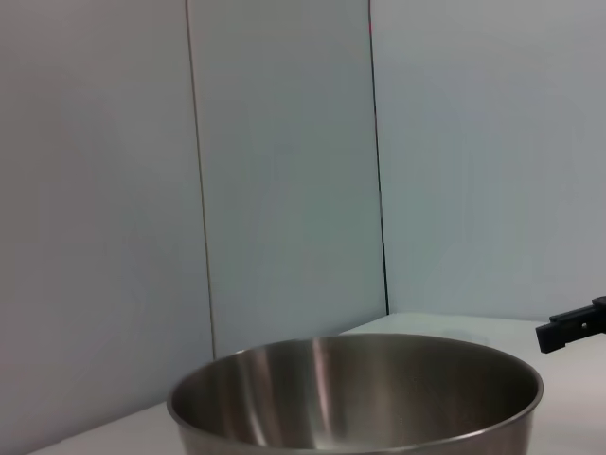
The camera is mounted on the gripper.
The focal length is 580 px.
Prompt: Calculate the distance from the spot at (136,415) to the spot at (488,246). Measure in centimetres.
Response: around 56.6 centimeters

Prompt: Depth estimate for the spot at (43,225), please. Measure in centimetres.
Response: around 52.9 centimeters

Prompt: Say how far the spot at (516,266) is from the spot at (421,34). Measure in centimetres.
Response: around 39.3 centimeters

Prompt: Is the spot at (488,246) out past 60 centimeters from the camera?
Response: yes

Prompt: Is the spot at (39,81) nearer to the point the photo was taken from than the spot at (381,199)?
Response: yes

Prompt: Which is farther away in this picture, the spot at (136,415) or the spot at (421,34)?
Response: the spot at (421,34)

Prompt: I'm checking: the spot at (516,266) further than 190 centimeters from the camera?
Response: no

